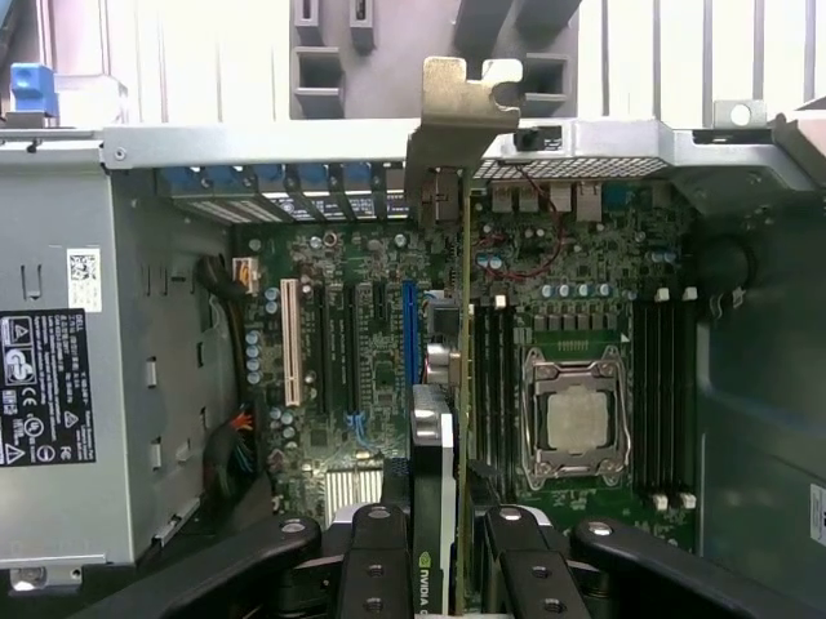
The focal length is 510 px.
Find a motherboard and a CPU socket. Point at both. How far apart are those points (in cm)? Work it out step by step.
Motherboard: at (584, 319), depth ≈ 35.8 cm
CPU socket: at (574, 418), depth ≈ 35.8 cm
Offset across the image ≈ 7.1 cm
Depth offset = 35.8 − 35.8 = 0.0 cm
Total distance = √(offset across the image² + depth offset²) = √(7.1² + 0.0²) = 7.1 cm
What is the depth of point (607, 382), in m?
0.361
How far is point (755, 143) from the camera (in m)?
0.226
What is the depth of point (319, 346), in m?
0.354
